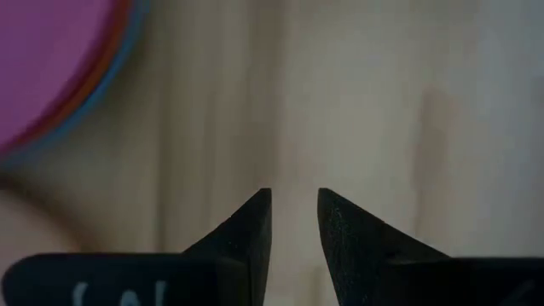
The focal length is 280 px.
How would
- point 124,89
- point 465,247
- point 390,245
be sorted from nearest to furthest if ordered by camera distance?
point 390,245 < point 124,89 < point 465,247

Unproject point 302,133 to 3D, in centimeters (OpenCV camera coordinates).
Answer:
(2.1, -1.4, 19.4)

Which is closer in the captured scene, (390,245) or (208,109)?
(390,245)

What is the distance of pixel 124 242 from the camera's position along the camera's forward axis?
18.6cm

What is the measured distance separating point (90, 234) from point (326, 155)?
0.558 feet

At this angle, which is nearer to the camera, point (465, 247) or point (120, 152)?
point (120, 152)

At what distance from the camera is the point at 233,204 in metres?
0.192

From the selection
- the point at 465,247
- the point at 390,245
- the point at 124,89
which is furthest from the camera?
the point at 465,247

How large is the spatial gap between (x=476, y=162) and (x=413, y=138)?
54 mm

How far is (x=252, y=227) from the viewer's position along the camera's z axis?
0.072 metres

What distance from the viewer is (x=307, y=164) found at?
19.6 centimetres

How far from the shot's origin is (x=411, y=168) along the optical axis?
0.666 feet

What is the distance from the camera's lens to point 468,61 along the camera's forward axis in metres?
0.203

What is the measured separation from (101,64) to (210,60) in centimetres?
6.7

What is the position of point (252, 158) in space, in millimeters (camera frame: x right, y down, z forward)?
(-13, 4, 192)

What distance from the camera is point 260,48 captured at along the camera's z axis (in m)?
0.189

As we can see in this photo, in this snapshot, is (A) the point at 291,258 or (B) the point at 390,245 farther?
(A) the point at 291,258

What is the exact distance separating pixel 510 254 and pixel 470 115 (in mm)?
116

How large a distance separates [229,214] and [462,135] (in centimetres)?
18.2

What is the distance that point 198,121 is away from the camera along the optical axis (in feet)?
0.616

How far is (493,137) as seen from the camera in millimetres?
208

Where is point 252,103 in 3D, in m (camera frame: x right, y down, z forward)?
(-0.013, -0.034, 0.190)

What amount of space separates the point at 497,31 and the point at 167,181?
0.264 m
